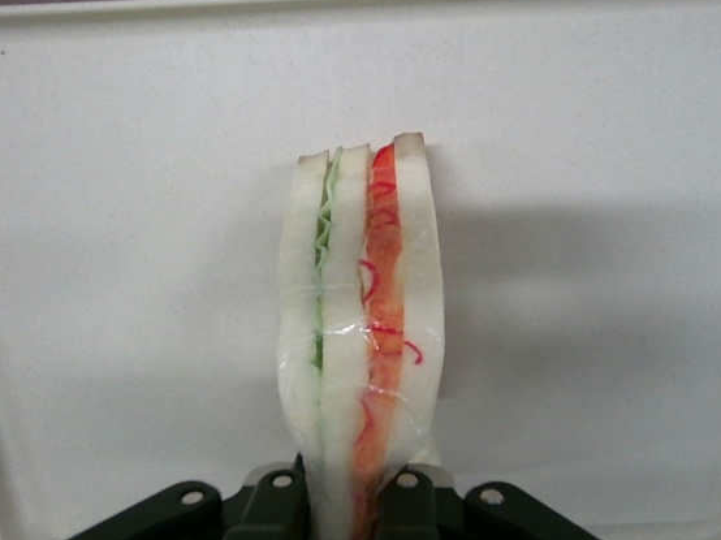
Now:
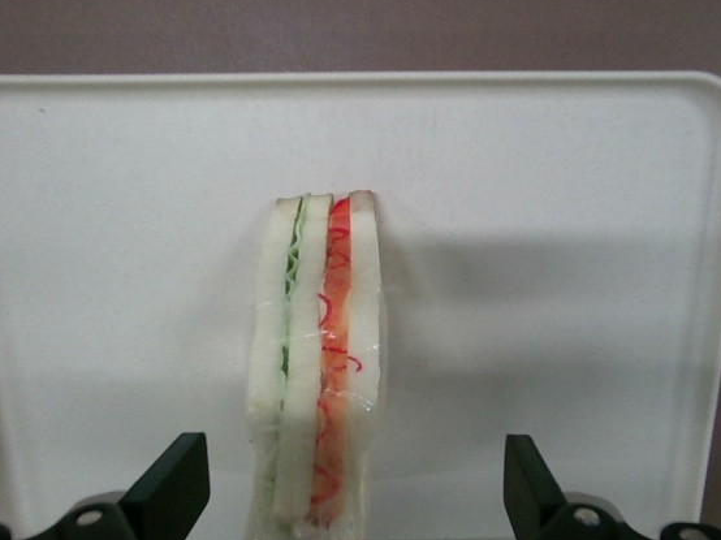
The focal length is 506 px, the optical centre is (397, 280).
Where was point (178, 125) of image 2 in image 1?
[160, 64]
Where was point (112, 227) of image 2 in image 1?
[93, 187]
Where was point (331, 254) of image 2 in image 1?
moved
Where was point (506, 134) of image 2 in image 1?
[547, 59]
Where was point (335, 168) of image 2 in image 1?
[344, 108]
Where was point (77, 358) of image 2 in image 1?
[66, 338]
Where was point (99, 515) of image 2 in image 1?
on the gripper
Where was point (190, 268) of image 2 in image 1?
[184, 232]
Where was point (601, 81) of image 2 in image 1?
out of view
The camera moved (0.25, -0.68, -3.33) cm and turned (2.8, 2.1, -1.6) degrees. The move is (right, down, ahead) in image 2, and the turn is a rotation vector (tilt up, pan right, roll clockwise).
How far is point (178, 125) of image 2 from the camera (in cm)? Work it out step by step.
Match in image 1: (160, 64)
Lens distortion: small
Without the rotation = (160, 64) rotated by (-2.8, -2.1, 1.6) degrees = (148, 82)
Shift in y = 82 - 125 = -43 px
Pixels from centre = 82 - 280 = -198 px
Depth = (focal length * move down - pixels from centre * move ahead) / shift = (506 * (-0.68) - (-198) * (-3.33)) / (-43) = (-344.08 - 659.34) / (-43) = -1003.42 / (-43) = 23.3 cm
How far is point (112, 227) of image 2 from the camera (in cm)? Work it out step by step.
Match in image 1: (93, 187)
Lens distortion: small
Without the rotation = (93, 187) rotated by (-2.8, -2.1, 1.6) degrees = (72, 202)
Shift in x = 72 - 112 = -40 px
Pixels from centre = 72 - 397 = -325 px
Depth = (focal length * move right - pixels from centre * move ahead) / shift = (506 * 0.25 - (-325) * (-3.33)) / (-40) = (126.5 - 1082.25) / (-40) = -955.75 / (-40) = 23.9 cm
